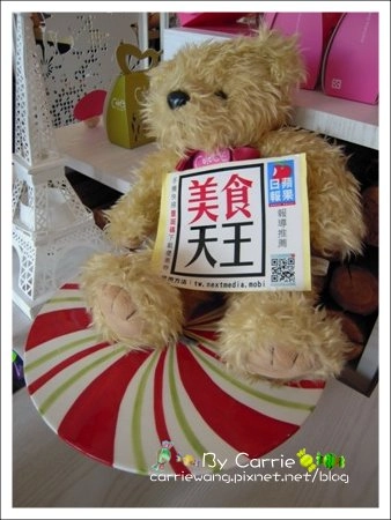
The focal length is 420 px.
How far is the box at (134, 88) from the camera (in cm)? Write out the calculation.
Edge pixels: (135, 45), (123, 148)
Actual size ~ 19.2 cm
Size in pixels = sqrt((135 - 123)**2 + (148 - 45)**2) = 104 px
Depth = focal length * actual size / size in pixels = 420 * 19.2 / 104 = 77.5 cm
